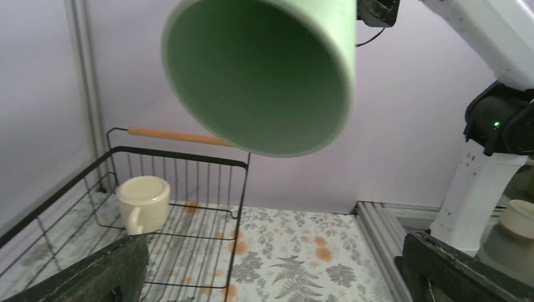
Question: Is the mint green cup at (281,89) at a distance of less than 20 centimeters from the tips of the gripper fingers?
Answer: yes

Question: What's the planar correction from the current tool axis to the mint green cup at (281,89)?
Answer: right by 0.4 centimeters, up by 3.8 centimeters

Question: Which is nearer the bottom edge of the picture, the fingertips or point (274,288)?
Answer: point (274,288)

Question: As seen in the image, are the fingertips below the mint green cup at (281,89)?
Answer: yes

